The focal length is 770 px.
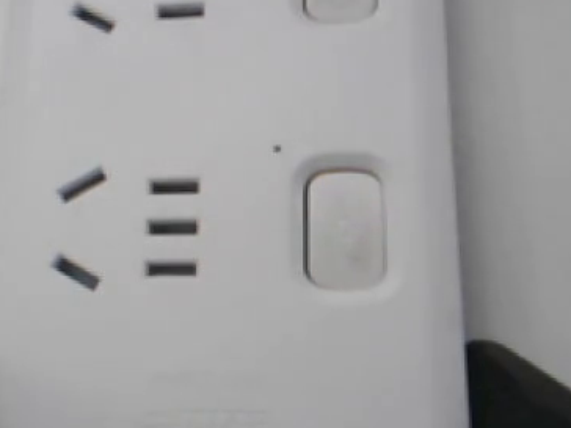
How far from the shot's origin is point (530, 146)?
0.476 ft

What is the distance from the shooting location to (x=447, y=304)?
0.111 meters

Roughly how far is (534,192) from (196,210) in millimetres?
64

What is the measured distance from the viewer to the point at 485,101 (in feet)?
0.484

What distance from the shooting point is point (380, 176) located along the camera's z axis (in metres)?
0.115

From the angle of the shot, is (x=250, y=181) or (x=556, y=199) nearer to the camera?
(x=250, y=181)

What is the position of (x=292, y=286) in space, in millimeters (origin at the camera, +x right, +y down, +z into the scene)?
(1, 10, 111)

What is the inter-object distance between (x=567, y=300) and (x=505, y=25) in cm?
5.2

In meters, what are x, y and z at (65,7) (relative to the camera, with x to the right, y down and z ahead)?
(-0.036, -0.034, 0.123)

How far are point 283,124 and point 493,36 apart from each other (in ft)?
0.181

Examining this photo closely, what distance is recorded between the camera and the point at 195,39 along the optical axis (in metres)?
0.121

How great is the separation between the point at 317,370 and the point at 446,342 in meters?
0.018

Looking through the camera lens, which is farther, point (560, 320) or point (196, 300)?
point (560, 320)

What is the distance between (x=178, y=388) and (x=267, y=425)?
0.044 feet

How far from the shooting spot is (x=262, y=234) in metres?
0.113

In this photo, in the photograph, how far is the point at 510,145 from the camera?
14.5 centimetres

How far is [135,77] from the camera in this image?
0.392 ft

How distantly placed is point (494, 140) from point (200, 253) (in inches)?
2.50

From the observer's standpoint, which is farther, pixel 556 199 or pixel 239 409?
pixel 556 199

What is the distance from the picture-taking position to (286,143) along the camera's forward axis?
11.6 cm

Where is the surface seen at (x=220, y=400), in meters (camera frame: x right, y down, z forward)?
(-0.009, 0.026, 0.107)
